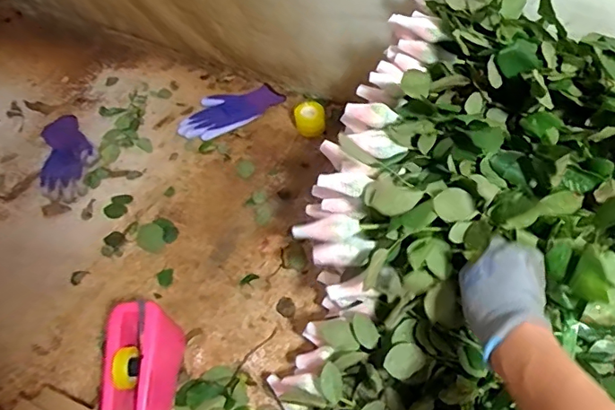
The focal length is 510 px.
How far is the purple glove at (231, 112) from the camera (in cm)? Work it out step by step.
Opposite edges: (178, 133), (276, 92)
Actual size ≈ 22.6 cm
Apparent size = √((276 − 178)² + (133 − 92)²) = 106 px
Distance from the camera = focal length × actual size ÷ apparent size = 510 × 22.6 ÷ 106 = 108.7 cm
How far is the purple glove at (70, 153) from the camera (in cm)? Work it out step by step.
Opposite edges: (68, 114), (64, 203)
Actual size ≈ 16.8 cm
Apparent size = √((68 − 64)² + (203 − 114)²) = 89 px
Distance from the camera = focal length × actual size ÷ apparent size = 510 × 16.8 ÷ 89 = 96.3 cm
